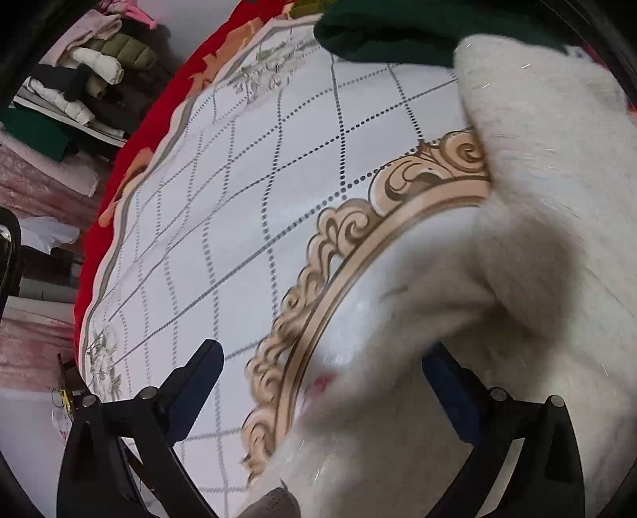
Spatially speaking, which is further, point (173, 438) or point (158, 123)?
point (158, 123)

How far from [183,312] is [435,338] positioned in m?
0.177

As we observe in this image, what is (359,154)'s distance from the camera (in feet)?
0.466

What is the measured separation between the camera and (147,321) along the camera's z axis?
0.618ft

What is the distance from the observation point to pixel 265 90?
0.201m

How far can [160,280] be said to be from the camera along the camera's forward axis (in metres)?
0.189

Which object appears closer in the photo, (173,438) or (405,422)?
(173,438)

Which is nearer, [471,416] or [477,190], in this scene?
[471,416]

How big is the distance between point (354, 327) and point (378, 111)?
5.73 inches

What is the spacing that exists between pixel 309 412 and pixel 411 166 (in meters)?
0.153

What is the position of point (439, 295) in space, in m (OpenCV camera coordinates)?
(0.060, 0.014, 0.109)

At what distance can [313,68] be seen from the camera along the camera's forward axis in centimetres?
18.4

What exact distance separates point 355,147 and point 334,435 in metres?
0.174

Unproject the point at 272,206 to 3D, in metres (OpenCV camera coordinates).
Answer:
(-0.030, -0.040, 0.158)

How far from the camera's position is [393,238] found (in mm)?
124

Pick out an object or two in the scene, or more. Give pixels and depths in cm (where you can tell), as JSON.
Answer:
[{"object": "patterned white tablecloth", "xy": [238, 207], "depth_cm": 16.9}, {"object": "fluffy cream-white garment", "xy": [537, 247]}, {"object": "dark green garment", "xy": [382, 36]}]

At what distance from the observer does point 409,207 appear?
0.404 ft

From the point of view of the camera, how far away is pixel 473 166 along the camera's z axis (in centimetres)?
11.2
